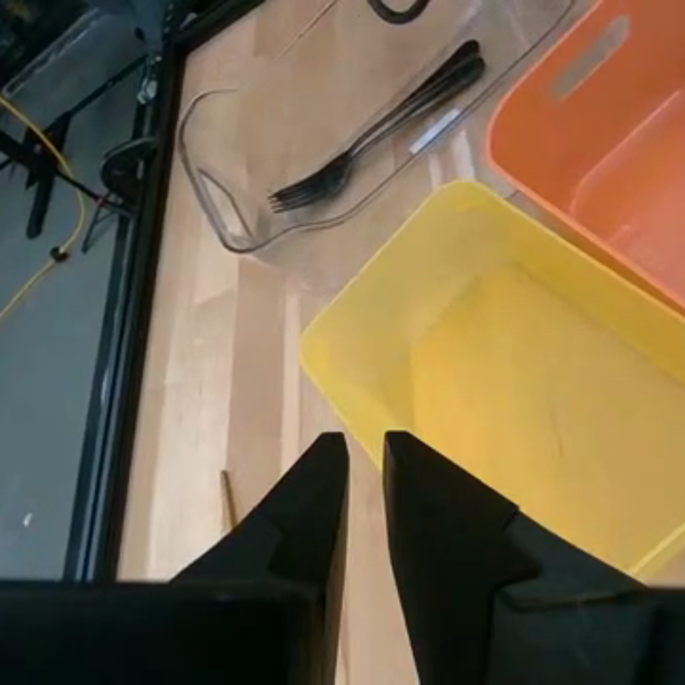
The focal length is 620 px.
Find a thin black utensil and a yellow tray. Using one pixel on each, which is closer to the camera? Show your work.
Thin black utensil: at (461, 69), depth ≈ 41.9 cm
Yellow tray: at (486, 345), depth ≈ 33.8 cm
Comparison: 33.8 < 41.9
Answer: yellow tray
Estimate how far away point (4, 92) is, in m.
3.617
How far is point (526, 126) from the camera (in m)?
0.295
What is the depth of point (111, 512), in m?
0.457
